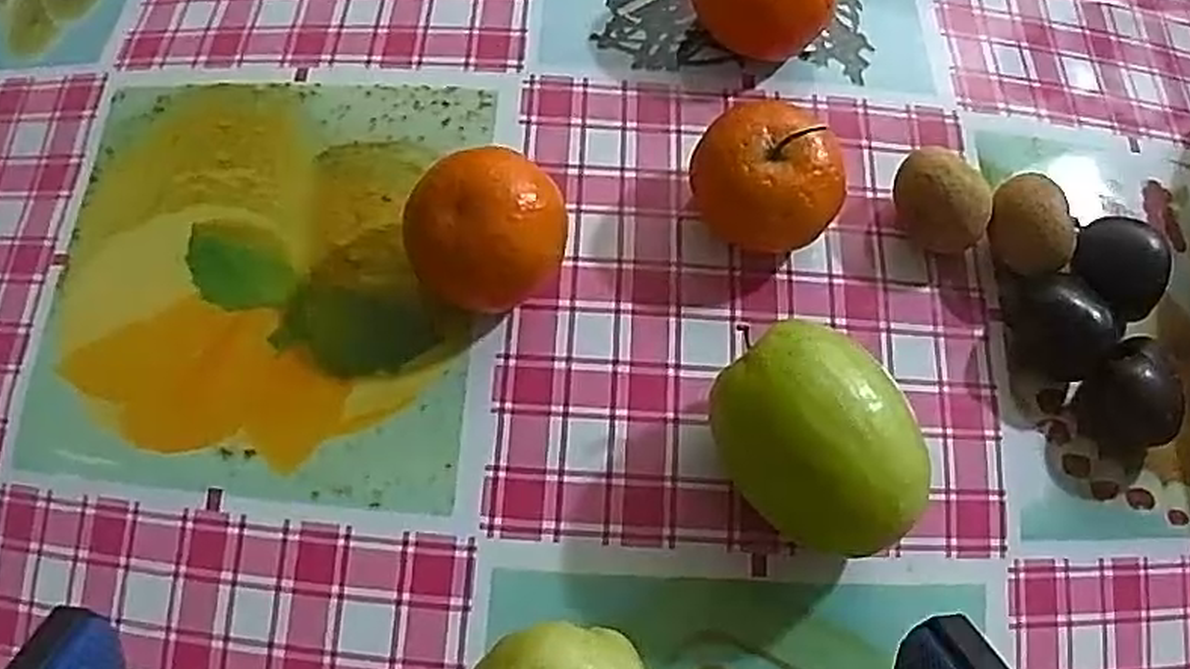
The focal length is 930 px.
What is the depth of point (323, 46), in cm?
25.0
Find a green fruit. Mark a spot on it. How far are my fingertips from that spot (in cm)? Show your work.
Where the fingertips would meet: pixel (498, 584), depth ≈ 13.1 cm
Green fruit: pixel (825, 455), depth ≈ 16.5 cm
Ahead = object depth - fingertip depth = 16.5 - 13.1 = 3.4 cm
Right of the fingertips ≈ 6.1 cm
Down from the fingertips ≈ -1.4 cm
Straight-line distance = sqrt(ahead^2 + right^2 + down^2) = sqrt(3.4^2 + 6.1^2 + (-1.4)^2) = 7.1 cm
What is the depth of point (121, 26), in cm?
26.0
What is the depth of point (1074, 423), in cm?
19.8
